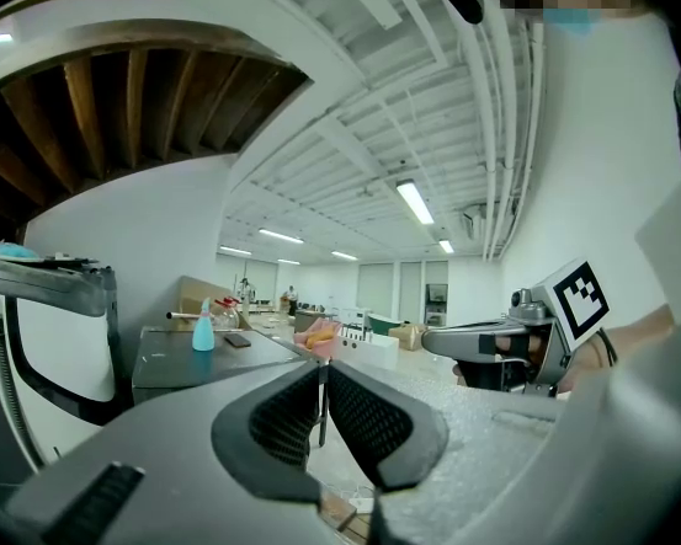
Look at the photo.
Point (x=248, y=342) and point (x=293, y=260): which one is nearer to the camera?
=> point (x=248, y=342)
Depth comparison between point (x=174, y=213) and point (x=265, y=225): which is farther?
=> point (x=265, y=225)
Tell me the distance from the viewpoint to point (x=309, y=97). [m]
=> 1.0
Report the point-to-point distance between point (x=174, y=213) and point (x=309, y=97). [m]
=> 1.5
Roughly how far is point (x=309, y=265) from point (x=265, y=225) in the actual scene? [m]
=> 2.3
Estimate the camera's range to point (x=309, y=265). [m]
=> 6.5
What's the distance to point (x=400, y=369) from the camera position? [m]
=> 3.2
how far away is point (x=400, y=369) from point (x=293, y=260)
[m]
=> 4.7
